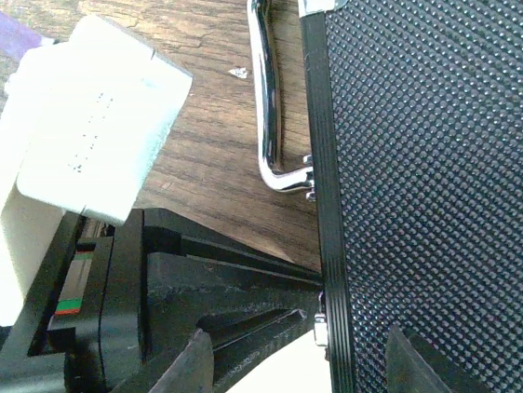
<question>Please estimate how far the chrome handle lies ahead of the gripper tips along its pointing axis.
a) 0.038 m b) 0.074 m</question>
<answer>b) 0.074 m</answer>
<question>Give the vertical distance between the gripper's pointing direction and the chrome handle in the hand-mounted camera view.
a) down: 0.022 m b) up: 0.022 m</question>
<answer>b) up: 0.022 m</answer>
